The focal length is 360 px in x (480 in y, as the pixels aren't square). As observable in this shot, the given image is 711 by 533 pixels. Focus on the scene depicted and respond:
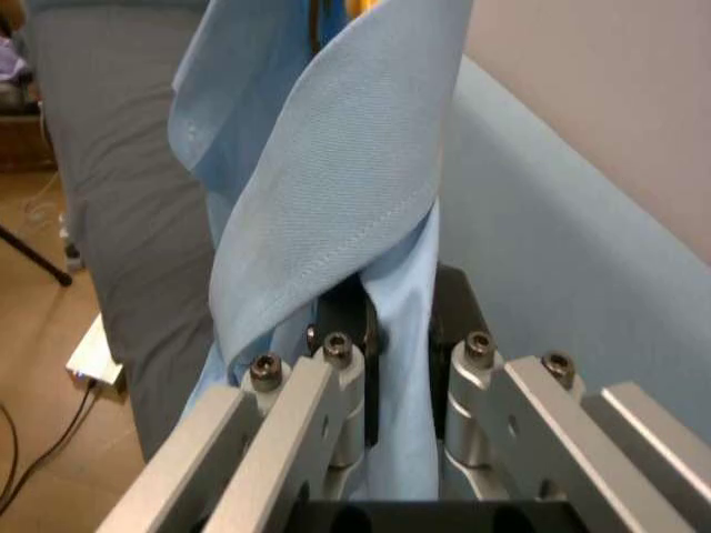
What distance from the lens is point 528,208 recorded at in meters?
0.631

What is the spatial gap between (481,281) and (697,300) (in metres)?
0.322

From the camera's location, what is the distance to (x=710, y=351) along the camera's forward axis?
480mm

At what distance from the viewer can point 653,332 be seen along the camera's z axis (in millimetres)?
520

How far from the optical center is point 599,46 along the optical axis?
58.4 cm

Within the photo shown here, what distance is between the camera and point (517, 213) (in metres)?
0.647

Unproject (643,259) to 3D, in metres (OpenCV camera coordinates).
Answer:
(0.436, -0.008, 0.534)

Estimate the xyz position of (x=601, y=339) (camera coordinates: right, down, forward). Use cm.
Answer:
(40.1, 8.8, 57.4)

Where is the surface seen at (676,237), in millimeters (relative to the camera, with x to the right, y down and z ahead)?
(510, -35, 562)

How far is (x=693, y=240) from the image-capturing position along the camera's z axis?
548 mm

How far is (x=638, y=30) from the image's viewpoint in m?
0.541

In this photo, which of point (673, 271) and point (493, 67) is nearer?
point (673, 271)

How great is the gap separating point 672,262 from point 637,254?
4.5 centimetres

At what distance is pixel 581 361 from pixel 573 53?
1.296 feet

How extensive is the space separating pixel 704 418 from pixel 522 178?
1.178 ft

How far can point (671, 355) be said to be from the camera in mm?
508

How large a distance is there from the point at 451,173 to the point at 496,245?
141mm

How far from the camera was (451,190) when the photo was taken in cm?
74.7

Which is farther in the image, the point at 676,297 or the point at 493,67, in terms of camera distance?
the point at 493,67

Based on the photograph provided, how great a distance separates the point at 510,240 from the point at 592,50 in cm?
26.6
